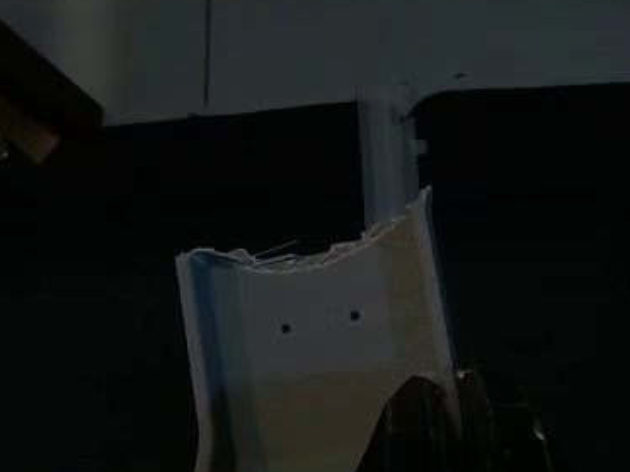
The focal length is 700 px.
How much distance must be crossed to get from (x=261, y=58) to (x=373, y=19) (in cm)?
13.2

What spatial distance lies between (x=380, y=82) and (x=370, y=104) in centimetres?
2.7

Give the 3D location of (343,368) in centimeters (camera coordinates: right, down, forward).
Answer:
(0.6, 2.6, 13.4)

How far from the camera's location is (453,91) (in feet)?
2.380

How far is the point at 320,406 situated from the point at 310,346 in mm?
13

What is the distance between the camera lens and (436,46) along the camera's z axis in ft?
2.437

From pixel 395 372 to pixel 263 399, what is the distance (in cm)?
2.8

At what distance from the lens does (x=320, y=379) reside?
0.443 ft

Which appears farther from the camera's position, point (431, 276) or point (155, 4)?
point (155, 4)

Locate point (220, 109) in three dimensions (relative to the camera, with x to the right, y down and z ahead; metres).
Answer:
(-0.102, -0.139, 0.784)

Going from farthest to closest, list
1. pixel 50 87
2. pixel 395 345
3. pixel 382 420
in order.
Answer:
pixel 50 87 > pixel 395 345 > pixel 382 420

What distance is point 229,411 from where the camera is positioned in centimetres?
13.8

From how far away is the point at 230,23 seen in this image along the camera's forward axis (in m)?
0.812

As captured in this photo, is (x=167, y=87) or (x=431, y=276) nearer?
(x=431, y=276)

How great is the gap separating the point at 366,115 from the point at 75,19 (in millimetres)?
382

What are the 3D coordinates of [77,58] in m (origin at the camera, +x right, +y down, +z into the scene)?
(-0.274, -0.206, 0.848)

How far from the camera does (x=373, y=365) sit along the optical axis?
5.20 inches

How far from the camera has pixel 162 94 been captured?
80.8cm

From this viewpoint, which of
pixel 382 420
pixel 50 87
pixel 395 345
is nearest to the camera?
pixel 382 420

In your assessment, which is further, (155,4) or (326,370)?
(155,4)

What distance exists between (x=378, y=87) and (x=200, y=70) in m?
0.208

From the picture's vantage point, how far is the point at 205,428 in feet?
0.448

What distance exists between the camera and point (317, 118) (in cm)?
75.5
